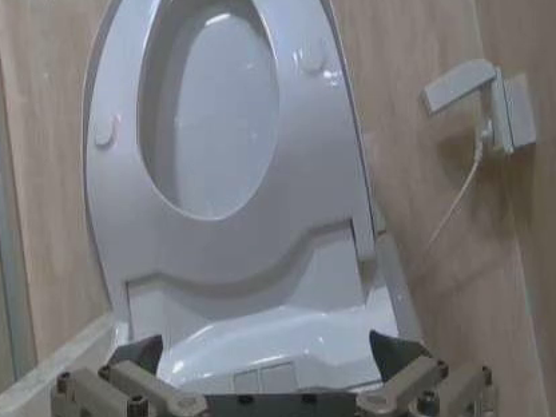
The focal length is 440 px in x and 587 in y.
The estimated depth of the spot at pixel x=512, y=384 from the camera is 0.756 m.
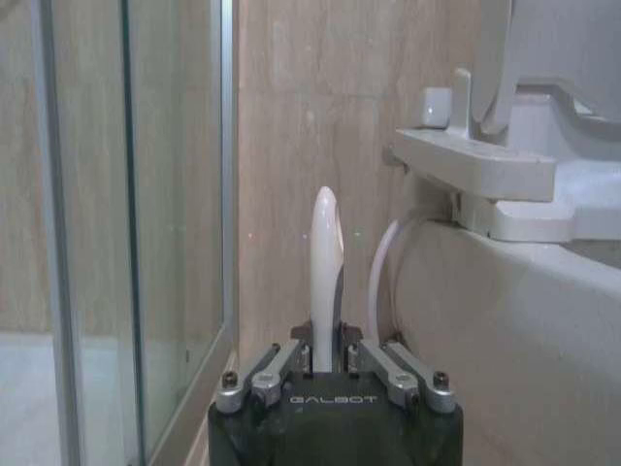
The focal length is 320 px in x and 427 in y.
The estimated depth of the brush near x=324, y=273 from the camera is 0.201 m.
